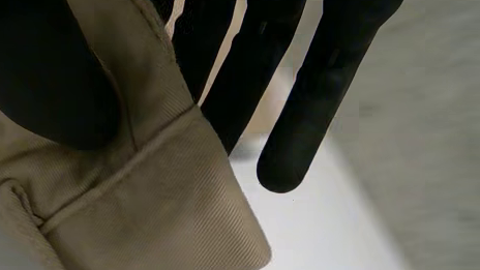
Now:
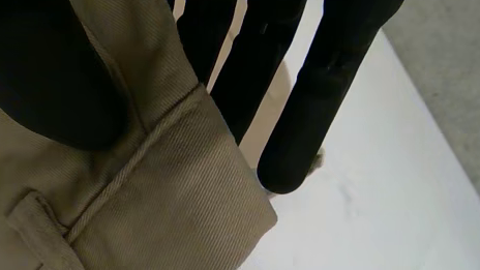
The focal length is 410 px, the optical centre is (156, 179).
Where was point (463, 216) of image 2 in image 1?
out of view
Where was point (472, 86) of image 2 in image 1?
[430, 230]
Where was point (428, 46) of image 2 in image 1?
[384, 185]
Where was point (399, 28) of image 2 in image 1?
[355, 166]
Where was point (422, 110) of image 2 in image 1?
[383, 250]
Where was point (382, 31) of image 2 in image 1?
[338, 167]
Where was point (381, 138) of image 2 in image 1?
out of view
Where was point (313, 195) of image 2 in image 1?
out of view
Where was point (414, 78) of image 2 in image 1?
[372, 216]
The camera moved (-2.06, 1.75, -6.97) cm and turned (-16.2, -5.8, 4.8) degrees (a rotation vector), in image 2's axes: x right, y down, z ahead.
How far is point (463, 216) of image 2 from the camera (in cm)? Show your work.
Match in image 1: out of view, so can't triangulate
Estimated depth ≈ 57.0 cm
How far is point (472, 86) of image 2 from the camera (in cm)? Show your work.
Match in image 1: (430, 230)
Lens distortion: small
Without the rotation = (430, 230) rotated by (16.2, 5.8, -4.8) degrees = (498, 85)
Shift in x = 498 - 472 = 26 px
Pixels from centre = 498 - 156 = 342 px
Depth = (focal length × move right - pixels from centre × move ahead) / shift = (410 × (-2.06) - 342 × (-6.97)) / 26 = (-844.6 - (-2383.74)) / 26 = 1539.14 / 26 = 59.2 cm
